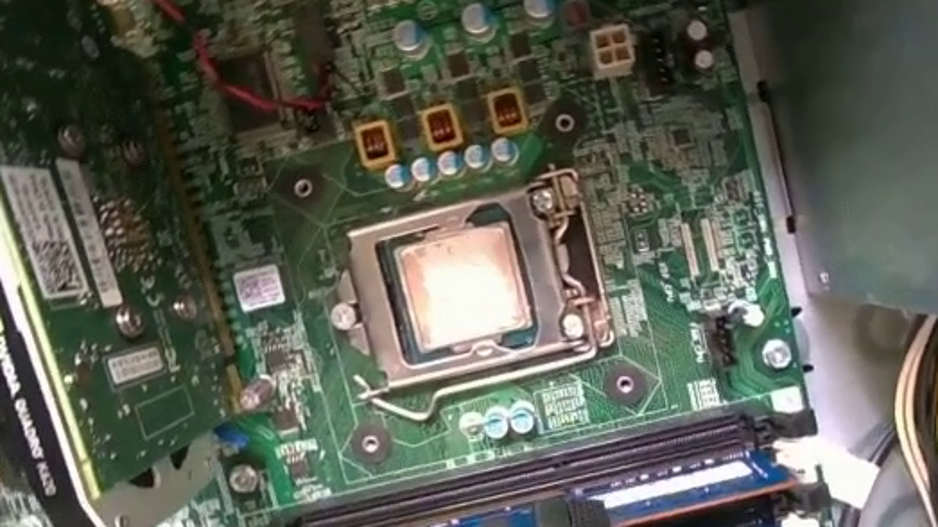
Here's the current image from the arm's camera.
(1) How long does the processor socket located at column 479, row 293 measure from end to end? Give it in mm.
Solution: 73
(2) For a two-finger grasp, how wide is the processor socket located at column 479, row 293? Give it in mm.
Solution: 51
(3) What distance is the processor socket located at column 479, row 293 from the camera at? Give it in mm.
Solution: 196
